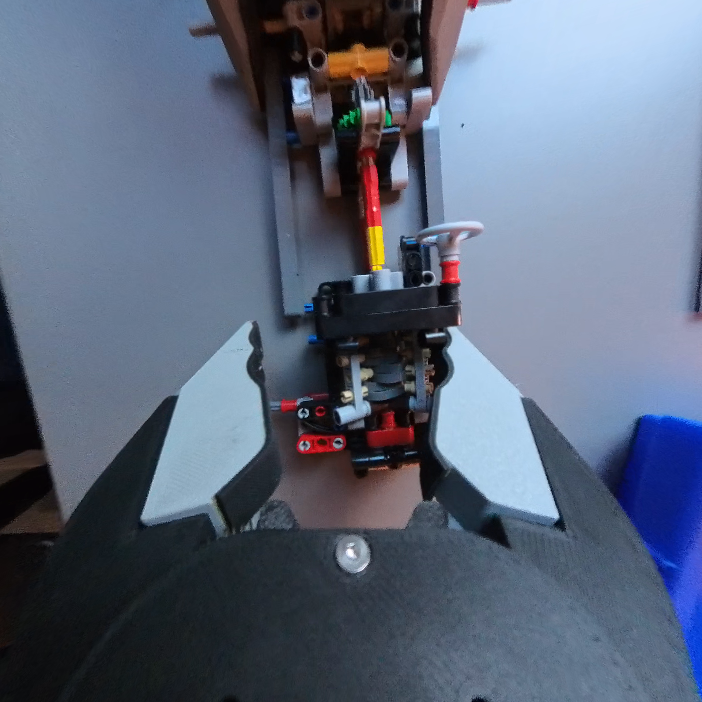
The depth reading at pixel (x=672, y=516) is 0.132 meters.
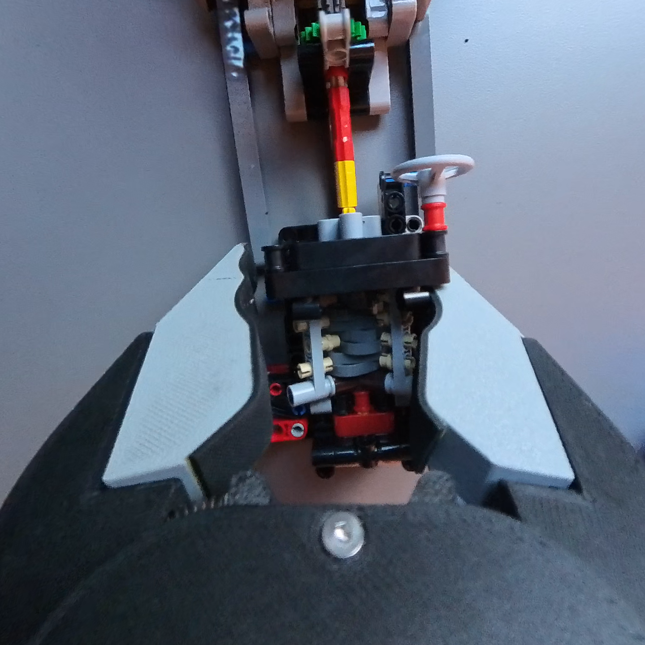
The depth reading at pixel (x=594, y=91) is 0.133 meters.
